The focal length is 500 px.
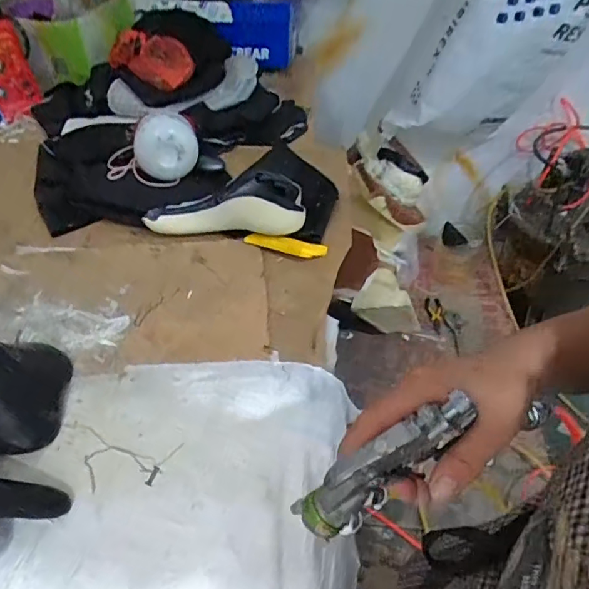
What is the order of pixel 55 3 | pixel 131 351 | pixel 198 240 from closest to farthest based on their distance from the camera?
pixel 131 351, pixel 198 240, pixel 55 3

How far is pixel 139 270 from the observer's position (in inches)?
29.95

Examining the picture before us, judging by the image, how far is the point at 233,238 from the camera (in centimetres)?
80.4

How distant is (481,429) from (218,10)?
1095 mm

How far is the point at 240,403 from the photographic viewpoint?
2.084 ft

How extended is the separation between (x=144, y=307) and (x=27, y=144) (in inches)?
20.82

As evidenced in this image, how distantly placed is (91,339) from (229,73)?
655 millimetres

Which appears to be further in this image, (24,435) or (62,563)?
(24,435)

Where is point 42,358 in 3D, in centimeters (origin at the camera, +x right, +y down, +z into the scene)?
(-32.5, 8.3, 63.3)

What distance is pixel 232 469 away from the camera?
58.5 cm

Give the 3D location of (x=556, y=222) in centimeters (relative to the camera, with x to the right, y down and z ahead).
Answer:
(79.4, -21.8, 154.4)

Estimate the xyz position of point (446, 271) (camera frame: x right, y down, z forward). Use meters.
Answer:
(0.539, -0.081, 1.788)

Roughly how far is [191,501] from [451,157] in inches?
53.53

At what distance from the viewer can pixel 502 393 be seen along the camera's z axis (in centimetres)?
30.6

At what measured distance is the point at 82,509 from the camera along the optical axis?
55.3cm

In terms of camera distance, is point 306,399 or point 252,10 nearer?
point 306,399

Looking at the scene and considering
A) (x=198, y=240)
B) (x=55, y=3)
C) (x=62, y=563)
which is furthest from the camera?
(x=55, y=3)

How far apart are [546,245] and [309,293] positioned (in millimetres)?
1105

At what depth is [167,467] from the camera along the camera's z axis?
58.4cm

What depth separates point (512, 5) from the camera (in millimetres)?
1204

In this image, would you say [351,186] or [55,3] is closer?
[55,3]

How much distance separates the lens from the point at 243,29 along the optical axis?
1.108m

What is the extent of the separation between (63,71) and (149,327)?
2.340 ft
